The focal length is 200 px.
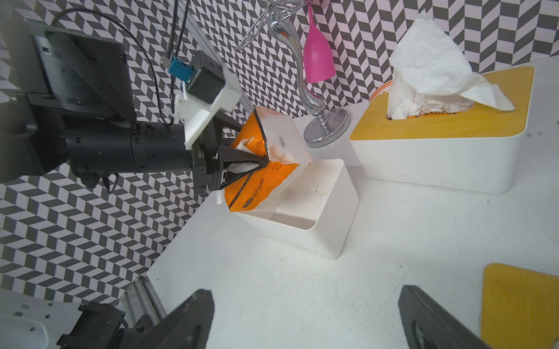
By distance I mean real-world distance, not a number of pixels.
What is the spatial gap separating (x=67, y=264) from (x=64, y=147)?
559 millimetres

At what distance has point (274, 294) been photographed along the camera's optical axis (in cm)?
33.2

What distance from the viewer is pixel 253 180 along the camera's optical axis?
309mm

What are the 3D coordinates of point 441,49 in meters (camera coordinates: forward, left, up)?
(0.209, -0.159, 0.133)

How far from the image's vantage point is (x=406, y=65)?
232mm

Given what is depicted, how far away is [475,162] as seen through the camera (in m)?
0.233

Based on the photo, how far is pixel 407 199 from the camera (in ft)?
1.013

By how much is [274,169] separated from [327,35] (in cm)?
41.3

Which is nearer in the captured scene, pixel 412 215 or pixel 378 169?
pixel 412 215

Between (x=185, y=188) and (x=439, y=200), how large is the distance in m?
0.756

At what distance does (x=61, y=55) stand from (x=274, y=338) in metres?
0.372

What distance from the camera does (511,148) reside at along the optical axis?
0.206 metres

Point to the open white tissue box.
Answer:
(291, 239)

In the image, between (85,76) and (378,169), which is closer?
(85,76)

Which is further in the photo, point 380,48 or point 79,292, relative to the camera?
point 79,292

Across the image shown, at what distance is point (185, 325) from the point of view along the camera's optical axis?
72mm

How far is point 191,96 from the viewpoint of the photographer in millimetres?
187

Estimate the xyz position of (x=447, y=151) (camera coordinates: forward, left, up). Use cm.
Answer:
(23.8, -19.0, 3.5)

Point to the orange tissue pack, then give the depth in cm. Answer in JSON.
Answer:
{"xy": [260, 186], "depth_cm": 31.1}
